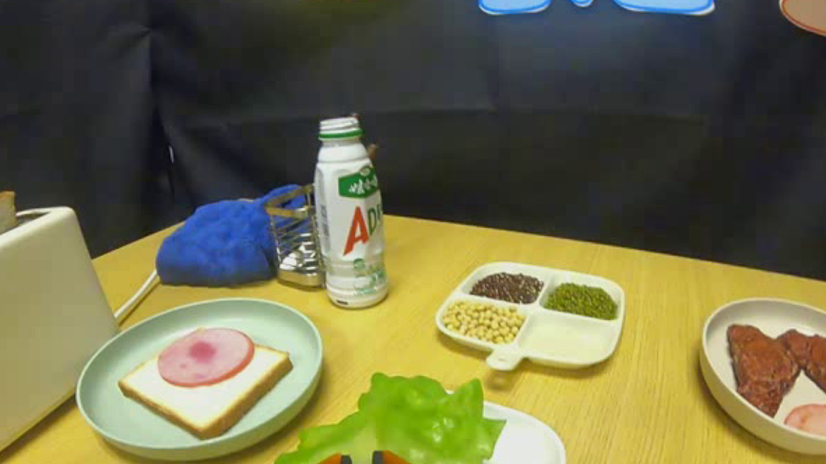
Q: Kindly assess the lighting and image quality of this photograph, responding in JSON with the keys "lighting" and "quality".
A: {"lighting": "table adequately lit, background dark", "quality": "slightly soft, with objects still recognizable"}
Q: The drink bottle at column 348, row 214: how wide in inches? No need to be exact. Reply in plain English.
A: The real width of the drink bottle at column 348, row 214 is roughly 3 inches.
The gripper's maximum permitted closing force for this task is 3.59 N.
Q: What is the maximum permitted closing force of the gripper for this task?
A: The maximum permitted closing force is 3.59 N.
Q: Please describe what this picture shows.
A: The picture shows a wooden table set with plates of food, a divided dish of beans, a bottle, a blue cloth-like item and part of a white appliance, against a dark backdrop.
